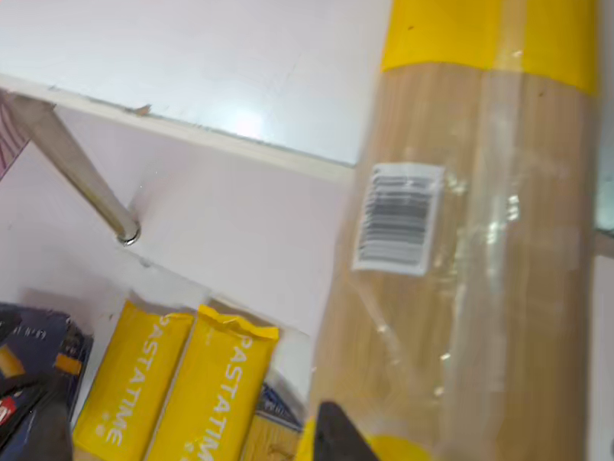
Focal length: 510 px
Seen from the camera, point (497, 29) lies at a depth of 0.218 m.
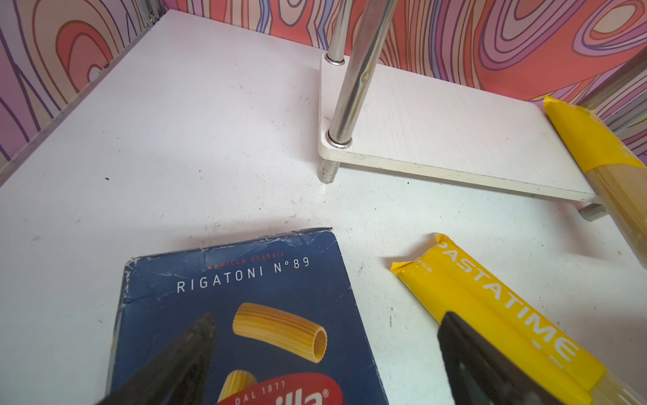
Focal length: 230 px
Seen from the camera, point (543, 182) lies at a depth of 0.295 m.
